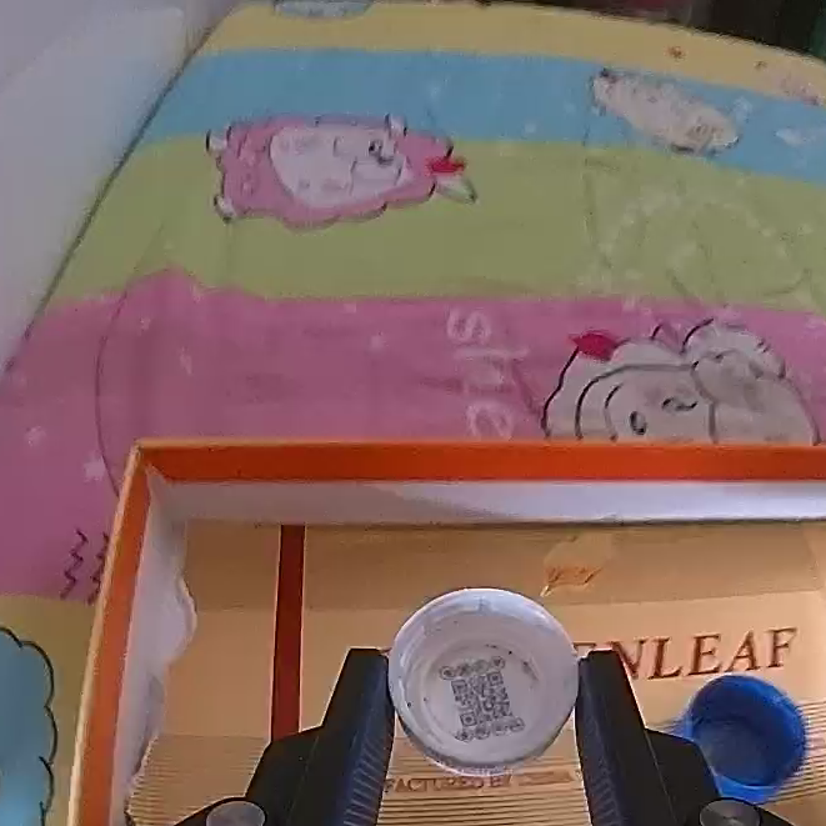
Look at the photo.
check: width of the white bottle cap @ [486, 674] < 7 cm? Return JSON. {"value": true}
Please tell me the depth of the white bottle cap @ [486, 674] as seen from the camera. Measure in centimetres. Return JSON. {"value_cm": 11.9}
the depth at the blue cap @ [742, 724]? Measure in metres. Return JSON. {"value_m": 0.167}
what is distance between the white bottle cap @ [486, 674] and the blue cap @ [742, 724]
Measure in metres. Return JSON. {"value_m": 0.081}
